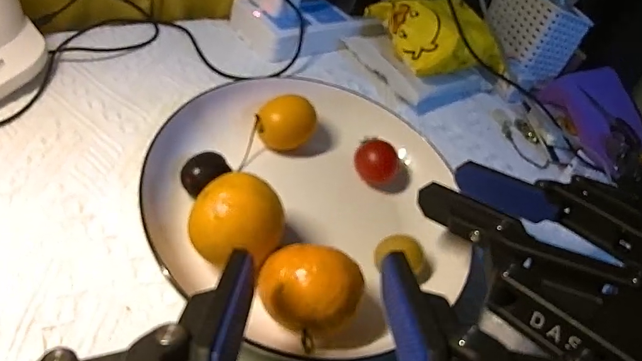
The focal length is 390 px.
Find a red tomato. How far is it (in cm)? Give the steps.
Position in the image: (374, 159)
Endpoints: (360, 145), (392, 177)
Size in the image = √((392 - 360)² + (177 - 145)²) = 45 px
True size ≈ 2.7 cm
Distance = focal length × true size / size in the image = 390 × 2.7 / 45 = 23.4 cm
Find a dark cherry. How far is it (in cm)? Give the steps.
Position in the image: (203, 167)
Endpoints: (182, 185), (221, 156)
Size in the image = √((221 - 182)² + (185 - 156)²) = 49 px
True size ≈ 2.4 cm
Distance = focal length × true size / size in the image = 390 × 2.4 / 49 = 19.1 cm
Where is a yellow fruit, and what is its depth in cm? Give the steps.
Position in the image: (238, 212)
Endpoints: (205, 259), (268, 184)
Size in the image = √((268 - 205)² + (259 - 184)²) = 98 px
True size ≈ 4.1 cm
Distance = focal length × true size / size in the image = 390 × 4.1 / 98 = 16.3 cm
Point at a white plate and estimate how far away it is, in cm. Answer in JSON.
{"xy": [329, 206], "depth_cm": 21.6}
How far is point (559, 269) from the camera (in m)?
0.113
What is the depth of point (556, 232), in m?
0.257
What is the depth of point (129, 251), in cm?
16.9
